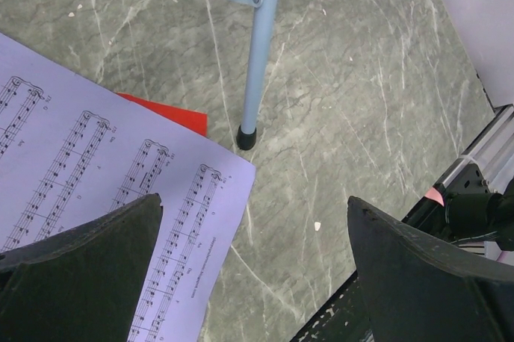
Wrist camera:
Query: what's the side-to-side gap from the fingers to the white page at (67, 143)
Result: 15.1 cm to the left
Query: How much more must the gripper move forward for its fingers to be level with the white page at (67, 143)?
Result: 9.0 cm
